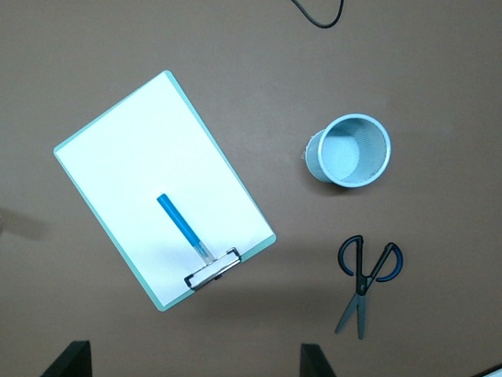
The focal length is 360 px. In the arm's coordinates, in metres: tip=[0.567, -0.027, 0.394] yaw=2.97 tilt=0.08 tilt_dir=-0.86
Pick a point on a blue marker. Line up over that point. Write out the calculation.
Blue marker: at (163, 200)
Going straight down, the gripper lands at: (228, 244)
Error right in the image ≈ -0.097 m
Error up in the image ≈ 0.069 m
Image right, in the arm's axes = (cos(yaw), sin(yaw)) = (cos(2.97), sin(2.97)) = (-0.985, 0.171)
Image up, in the arm's axes = (-sin(yaw), cos(yaw)) = (-0.171, -0.985)
Move = error right · image right + error up · image up = -0.097 · (-0.985, 0.171) + 0.069 · (-0.171, -0.985) = (0.084, -0.085) m
New position = tip + move = (0.567, -0.027) + (0.084, -0.085) = (0.651, -0.112) m
Distance to move = √(0.084² + (-0.085)²) = 0.120 m
Lined up before moving (within 0.02 m)? 0.120 ≥ 0.02, so no
